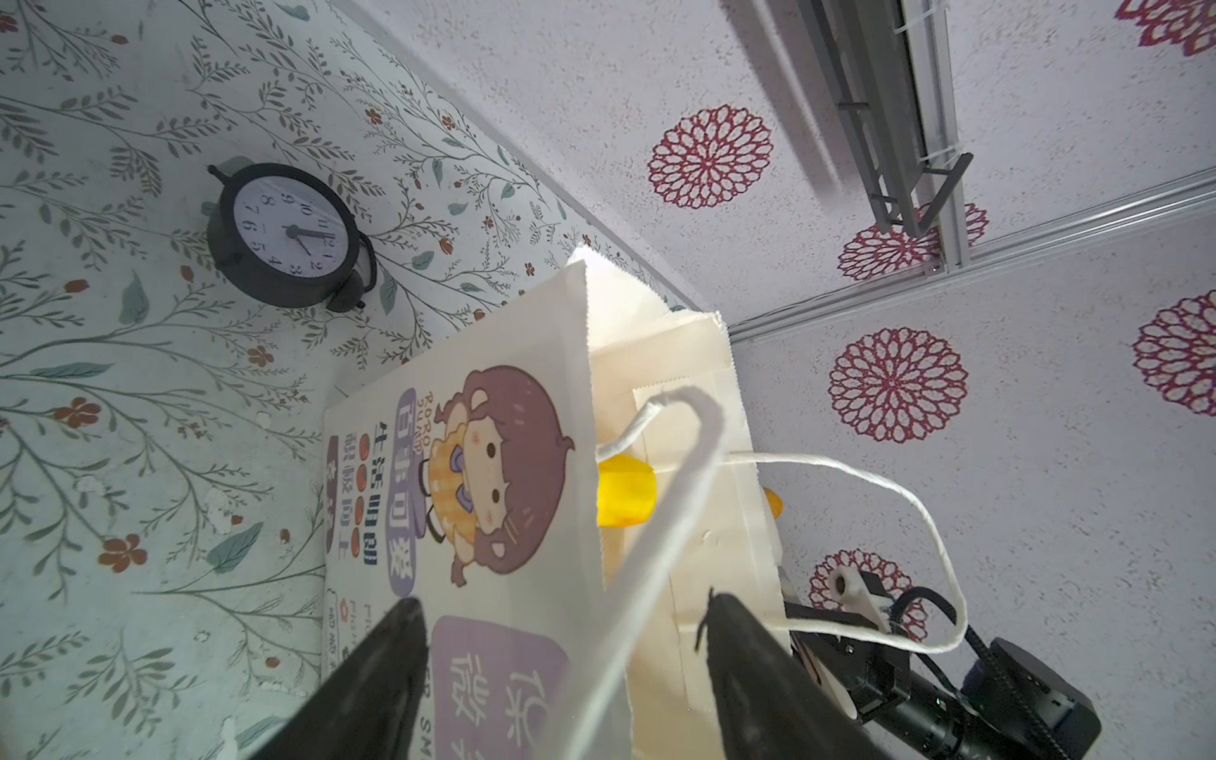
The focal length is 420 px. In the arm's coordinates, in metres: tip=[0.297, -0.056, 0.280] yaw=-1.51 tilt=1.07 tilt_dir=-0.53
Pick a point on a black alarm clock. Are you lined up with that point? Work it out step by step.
Black alarm clock: pixel (289, 246)
Going straight down, the gripper lands at: (265, 572)
Offset right in the image ≈ -0.032 m (measured parallel to the ground, though from here the point appears right of the landing spot)
Offset up in the image ≈ 0.201 m
Image right, in the arm's axes = (cos(yaw), sin(yaw)) = (cos(-1.51), sin(-1.51)) = (0.061, -0.998)
Image up, in the arm's axes = (-sin(yaw), cos(yaw)) = (0.998, 0.061)
Move = offset right * image right + offset up * image up = -0.032 * (0.061, -0.998) + 0.201 * (0.998, 0.061) = (0.199, 0.044) m
Target = tip + move = (0.297, -0.056) + (0.199, 0.044) = (0.496, -0.012) m
Distance to move = sqrt(0.199^2 + 0.044^2) = 0.204 m
Lined up (within 0.02 m)? 0.204 >= 0.02, so no
